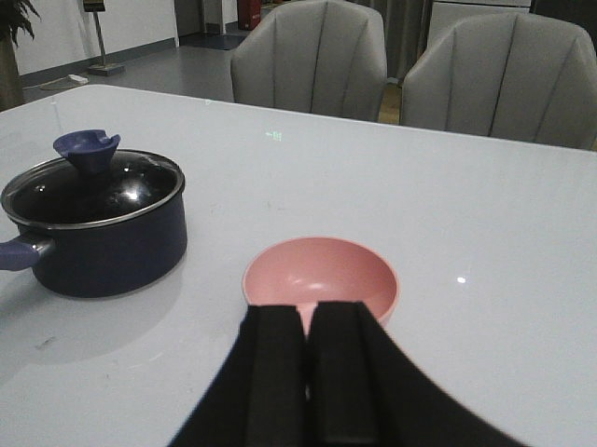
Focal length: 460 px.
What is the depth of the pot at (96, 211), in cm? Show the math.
Physical size: about 16.8 cm
Opposite edges: (93, 129), (93, 296)
Apparent size = 296 - 129 = 167 px
Distance = focal length * physical size / apparent size = 460 * 16.8 / 167 = 46.3 cm
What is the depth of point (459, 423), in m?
0.070
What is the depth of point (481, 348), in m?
0.410
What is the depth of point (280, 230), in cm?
57.1
